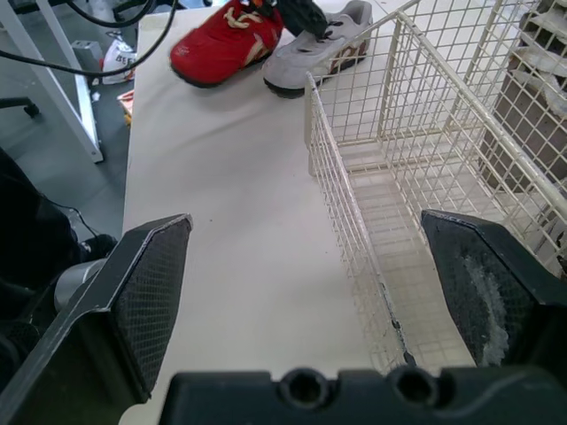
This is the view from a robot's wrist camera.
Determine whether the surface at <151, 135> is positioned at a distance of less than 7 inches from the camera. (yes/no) no
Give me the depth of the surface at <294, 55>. Roughly 40.7 centimeters.
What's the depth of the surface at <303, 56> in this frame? About 40.3 centimeters from the camera.
